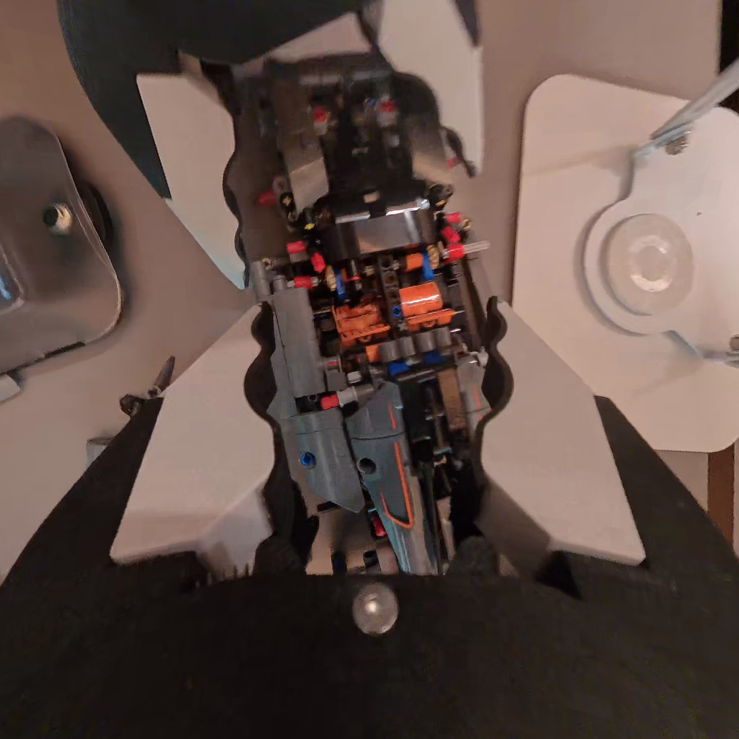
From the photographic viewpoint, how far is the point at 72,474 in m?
0.20

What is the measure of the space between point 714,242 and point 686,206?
3.1 cm

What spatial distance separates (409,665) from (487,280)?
0.20 m

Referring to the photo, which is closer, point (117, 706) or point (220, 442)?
point (117, 706)

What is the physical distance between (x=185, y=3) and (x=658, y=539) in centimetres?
11.3

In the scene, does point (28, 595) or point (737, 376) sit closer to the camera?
point (28, 595)

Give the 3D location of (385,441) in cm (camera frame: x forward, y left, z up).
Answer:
(16.1, -0.7, -2.8)

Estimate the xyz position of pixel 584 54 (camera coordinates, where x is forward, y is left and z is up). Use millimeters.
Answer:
(228, -137, 201)

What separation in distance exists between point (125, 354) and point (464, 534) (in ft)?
0.62

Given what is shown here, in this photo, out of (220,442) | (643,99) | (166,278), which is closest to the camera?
(220,442)

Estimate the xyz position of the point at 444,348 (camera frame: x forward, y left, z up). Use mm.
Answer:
(169, -33, 10)

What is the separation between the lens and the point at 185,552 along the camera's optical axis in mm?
63

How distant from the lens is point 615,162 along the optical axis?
0.23m

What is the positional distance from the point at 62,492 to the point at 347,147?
0.722ft

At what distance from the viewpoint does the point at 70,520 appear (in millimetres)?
66

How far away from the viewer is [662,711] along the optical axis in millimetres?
44

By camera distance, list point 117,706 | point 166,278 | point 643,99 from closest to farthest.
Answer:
point 117,706 < point 166,278 < point 643,99

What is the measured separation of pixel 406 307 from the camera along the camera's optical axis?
0.19m

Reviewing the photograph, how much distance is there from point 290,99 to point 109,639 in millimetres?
190

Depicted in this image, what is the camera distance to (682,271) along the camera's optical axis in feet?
0.76

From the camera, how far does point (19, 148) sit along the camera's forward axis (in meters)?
0.18

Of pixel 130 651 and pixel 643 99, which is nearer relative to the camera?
pixel 130 651

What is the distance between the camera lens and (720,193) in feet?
0.79
